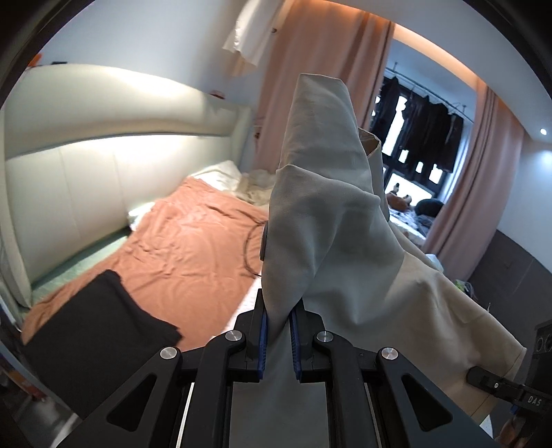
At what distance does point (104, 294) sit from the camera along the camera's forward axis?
0.39 m

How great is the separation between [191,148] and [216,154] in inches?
12.08

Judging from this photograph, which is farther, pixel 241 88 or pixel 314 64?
pixel 241 88

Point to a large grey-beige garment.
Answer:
(332, 220)

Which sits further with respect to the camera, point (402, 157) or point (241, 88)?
point (402, 157)

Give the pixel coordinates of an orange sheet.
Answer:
(179,248)

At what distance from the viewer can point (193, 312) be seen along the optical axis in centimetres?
57.5

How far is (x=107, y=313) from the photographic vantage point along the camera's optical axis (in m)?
0.35

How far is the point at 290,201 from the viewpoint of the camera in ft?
0.32

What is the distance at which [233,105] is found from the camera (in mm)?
1338

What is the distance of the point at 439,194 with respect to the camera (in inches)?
82.14

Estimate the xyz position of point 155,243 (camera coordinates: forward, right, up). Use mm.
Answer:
(707, -455, -17)

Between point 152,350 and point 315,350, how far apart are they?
1.397ft

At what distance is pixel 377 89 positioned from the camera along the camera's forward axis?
115.4 cm

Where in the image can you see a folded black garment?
(96, 331)

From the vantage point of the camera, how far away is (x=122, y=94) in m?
0.46

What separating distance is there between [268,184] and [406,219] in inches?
60.83

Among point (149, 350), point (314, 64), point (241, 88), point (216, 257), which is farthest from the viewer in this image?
point (241, 88)

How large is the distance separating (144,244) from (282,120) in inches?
53.41

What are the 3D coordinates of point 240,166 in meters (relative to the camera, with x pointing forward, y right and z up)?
(1.707, -0.302, 0.624)
